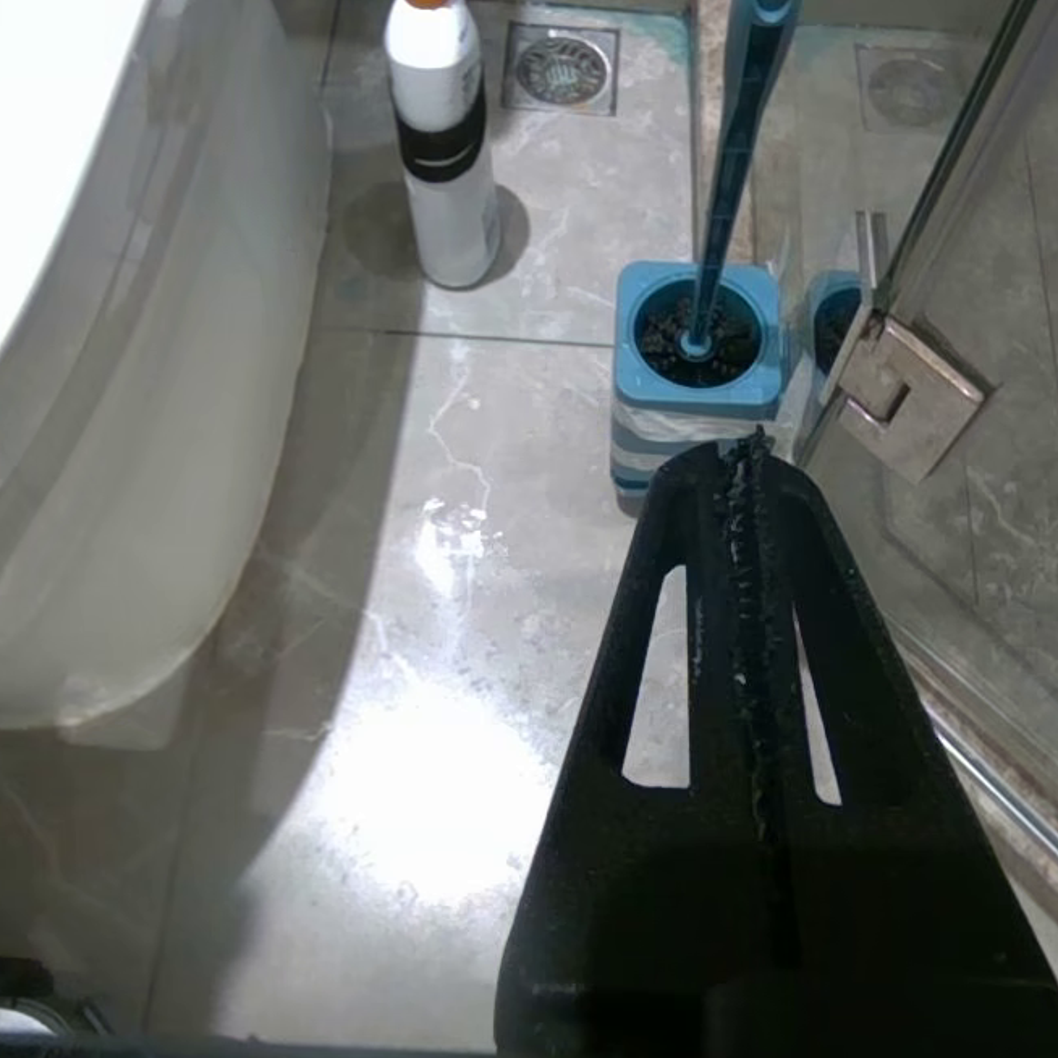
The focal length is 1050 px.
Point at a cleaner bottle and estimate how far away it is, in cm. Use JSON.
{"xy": [442, 126], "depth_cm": 67.6}
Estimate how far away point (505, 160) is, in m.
0.89
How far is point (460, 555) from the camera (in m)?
0.75
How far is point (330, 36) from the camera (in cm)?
92.8
